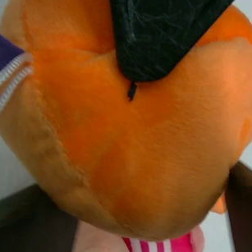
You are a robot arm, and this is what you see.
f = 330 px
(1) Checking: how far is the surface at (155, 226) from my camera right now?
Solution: 9.9 cm
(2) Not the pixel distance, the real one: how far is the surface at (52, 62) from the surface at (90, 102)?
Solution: 1.5 cm
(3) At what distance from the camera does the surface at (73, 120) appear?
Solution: 9.3 cm
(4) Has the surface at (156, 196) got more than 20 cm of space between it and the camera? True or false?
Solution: false
